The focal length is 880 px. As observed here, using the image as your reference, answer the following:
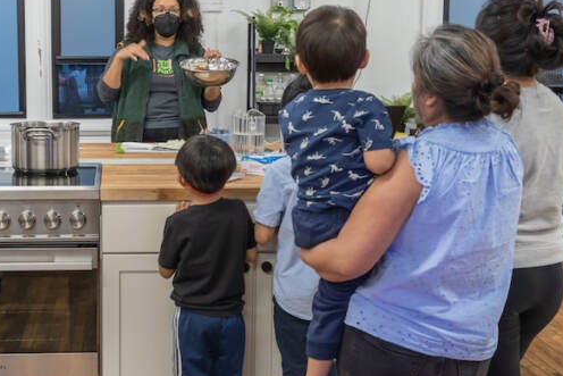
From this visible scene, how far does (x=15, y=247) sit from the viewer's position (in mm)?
2501

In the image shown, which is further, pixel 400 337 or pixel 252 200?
pixel 252 200

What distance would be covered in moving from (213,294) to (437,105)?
105cm

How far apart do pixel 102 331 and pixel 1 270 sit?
13.8 inches

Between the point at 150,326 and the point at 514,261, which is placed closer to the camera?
the point at 514,261

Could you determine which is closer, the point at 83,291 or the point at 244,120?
the point at 83,291

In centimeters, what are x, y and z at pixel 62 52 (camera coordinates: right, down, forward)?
(-130, -80, 512)

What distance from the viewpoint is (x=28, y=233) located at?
2507mm

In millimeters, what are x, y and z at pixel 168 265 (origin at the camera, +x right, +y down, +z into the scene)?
(-307, 210, 2392)

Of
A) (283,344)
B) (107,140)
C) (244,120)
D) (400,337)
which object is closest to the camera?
(400,337)

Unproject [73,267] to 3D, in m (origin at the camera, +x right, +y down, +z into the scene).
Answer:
(-0.60, 0.23, 2.49)

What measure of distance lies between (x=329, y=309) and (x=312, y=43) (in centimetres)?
51

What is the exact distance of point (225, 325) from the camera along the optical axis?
8.00 feet

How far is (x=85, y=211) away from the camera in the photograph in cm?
253

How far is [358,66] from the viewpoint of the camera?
70.5 inches

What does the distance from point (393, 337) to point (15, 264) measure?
1313 mm

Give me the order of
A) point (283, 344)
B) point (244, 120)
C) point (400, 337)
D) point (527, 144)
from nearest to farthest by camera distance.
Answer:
point (400, 337) < point (527, 144) < point (283, 344) < point (244, 120)

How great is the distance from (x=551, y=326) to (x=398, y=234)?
2928 millimetres

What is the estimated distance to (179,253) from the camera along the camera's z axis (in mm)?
2388

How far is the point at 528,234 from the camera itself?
196cm

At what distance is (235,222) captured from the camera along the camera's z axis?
2.40 metres

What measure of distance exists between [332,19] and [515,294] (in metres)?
0.71

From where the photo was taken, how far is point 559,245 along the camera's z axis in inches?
78.9
